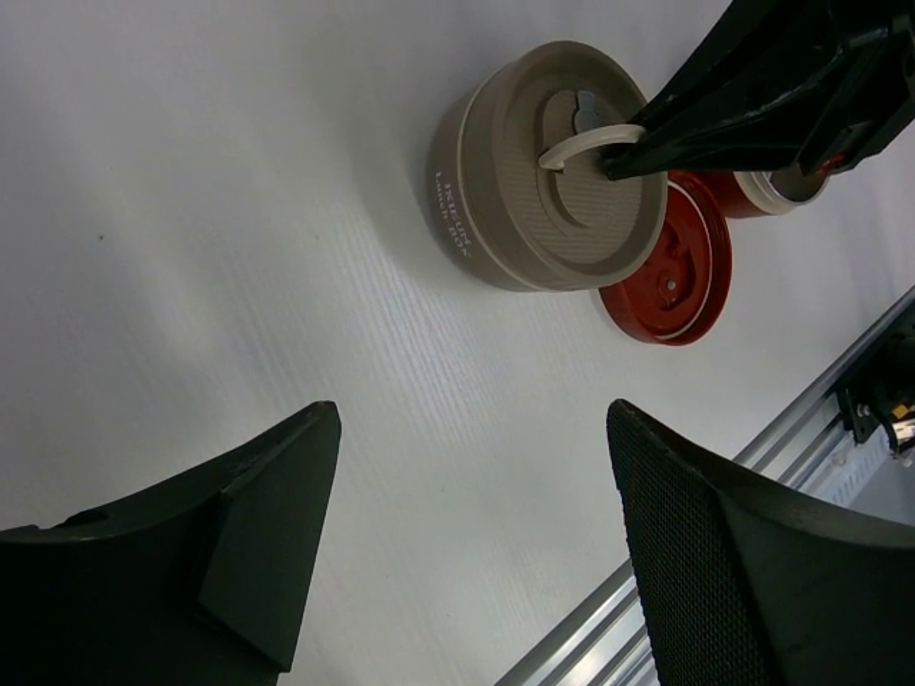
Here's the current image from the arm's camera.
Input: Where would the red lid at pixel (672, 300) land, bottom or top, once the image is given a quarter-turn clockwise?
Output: bottom
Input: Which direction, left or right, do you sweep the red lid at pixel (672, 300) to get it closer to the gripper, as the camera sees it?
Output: left
